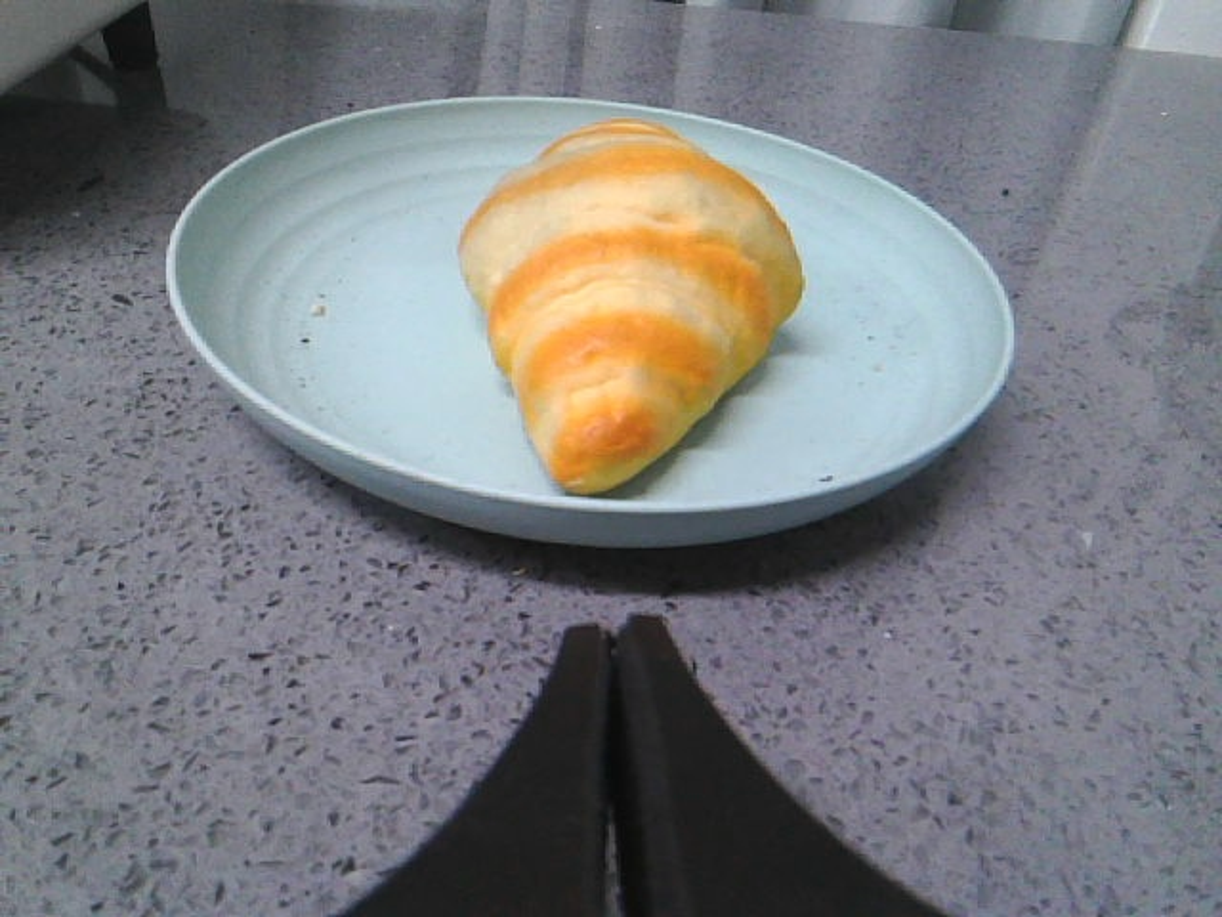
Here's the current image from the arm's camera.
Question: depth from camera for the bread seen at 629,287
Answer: 20.4 cm

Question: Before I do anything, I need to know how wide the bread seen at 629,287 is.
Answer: 7.7 cm

